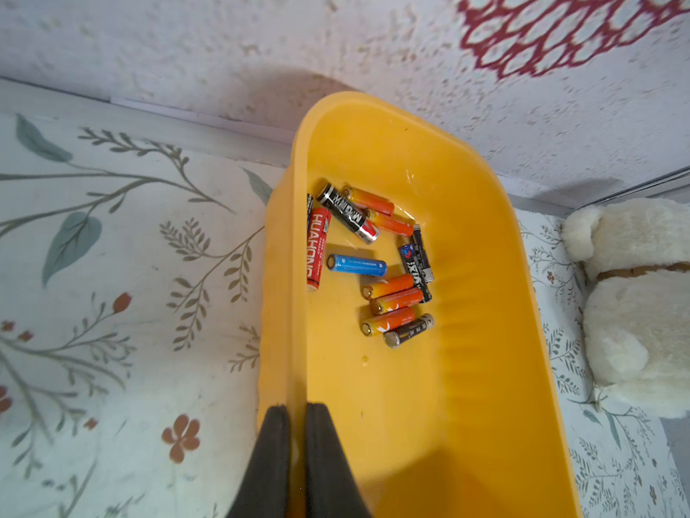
Input: what depth is the batteries seen at (376, 265) at
Use a full sentence.
Output: The batteries seen at (376, 265) appears at a camera distance of 19.2 cm.
Input: what depth is the point at (367, 307) at
Use a full sentence.
Output: The point at (367, 307) appears at a camera distance of 19.2 cm.
Input: what depth is the point at (97, 252) at
Use a full sentence.
Output: The point at (97, 252) appears at a camera distance of 11.2 cm.
Input: what depth is the point at (348, 265) at
Use a full sentence.
Output: The point at (348, 265) appears at a camera distance of 18.0 cm.
Input: what depth is the point at (58, 431) at
Use a full sentence.
Output: The point at (58, 431) appears at a camera distance of 9.4 cm.
Input: what depth is the point at (346, 69) at
Use a full sentence.
Output: The point at (346, 69) appears at a camera distance of 16.6 cm.
Input: Who is nearer to the camera, the point at (38, 299) or the point at (201, 219)? Use a full sentence.
Output: Of the point at (38, 299) and the point at (201, 219), the camera is closer to the point at (38, 299).
Input: Between the batteries seen at (376, 265) and the point at (346, 69), how far is it? Use a full sentence.
Output: Measured in 3D, the distance from the point at (346, 69) to the batteries seen at (376, 265) is 11.0 cm.
